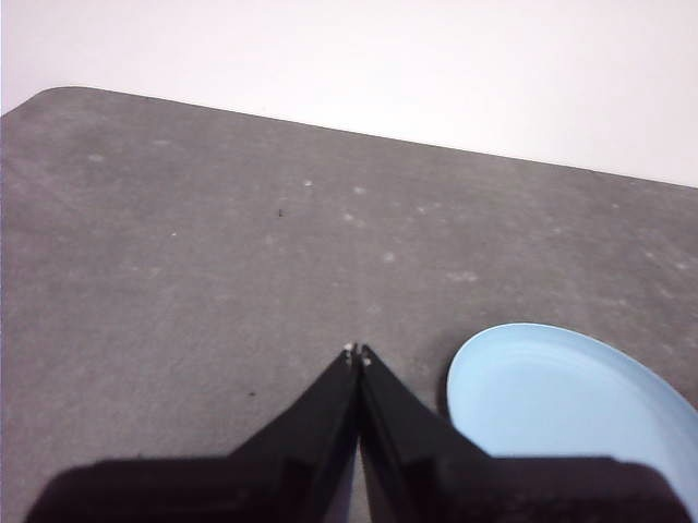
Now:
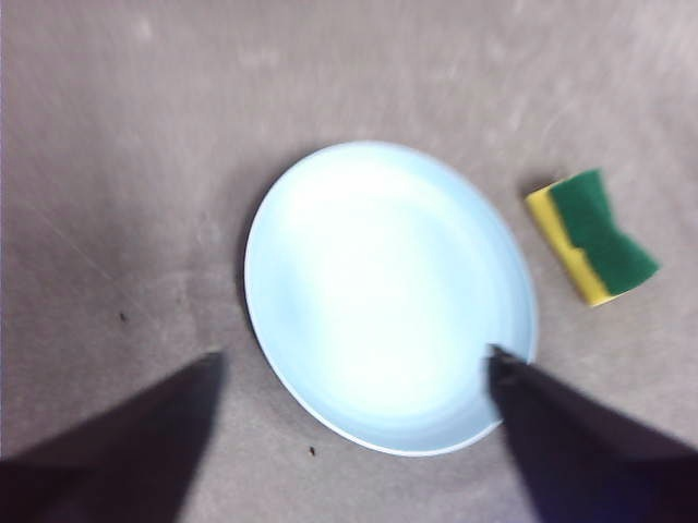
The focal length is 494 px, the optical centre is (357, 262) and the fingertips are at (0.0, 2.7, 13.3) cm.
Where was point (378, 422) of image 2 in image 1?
out of view
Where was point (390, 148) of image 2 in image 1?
[569, 332]
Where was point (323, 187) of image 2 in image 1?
[511, 352]
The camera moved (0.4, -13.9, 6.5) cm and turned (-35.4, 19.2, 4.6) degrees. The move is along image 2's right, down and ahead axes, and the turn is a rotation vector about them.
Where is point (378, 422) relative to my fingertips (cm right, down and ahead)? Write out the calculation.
In image 1: out of view, so can't triangulate
Depth ~ 28.6 cm
Right of the camera = (x - centre x) * depth / focal length = (378 - 357) * 28.6 / 494 = 1.2 cm
Down from the camera = (y - centre y) * depth / focal length = (422 - 262) * 28.6 / 494 = 9.3 cm
Offset = (right, down, depth) - fingertips = (1.2, 9.3, 28.6) - (0.0, 2.7, 13.3) = (1.2, 6.6, 15.3) cm
Between the fingers? no
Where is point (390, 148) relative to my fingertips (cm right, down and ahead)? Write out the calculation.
In image 1: (569, 332)
Lens distortion: small
Corrected for the turn = (569, 332) rotated by (35.4, -19.2, -4.6) degrees = (392, 0)
Disparity in y = 0 - 148 = -148 px
Pixels from centre = 0 - 262 = -262 px
Depth = (focal length * move down - pixels from centre * move ahead) / disparity = (494 * (-13.9) - (-262) * 6.5) / (-148) = (-6866.6 - (-1703)) / (-148) = -5163.6 / (-148) = 34.9 cm
Right of the camera = (x - centre x) * depth / focal length = (390 - 357) * 34.9 / 494 = 2.3 cm
Down from the camera = (y - centre y) * depth / focal length = (148 - 262) * 34.9 / 494 = -8.1 cm
Offset = (right, down, depth) - fingertips = (2.3, -8.1, 34.9) - (0.0, 2.7, 13.3) = (2.3, -10.8, 21.6) cm
Between the fingers? no
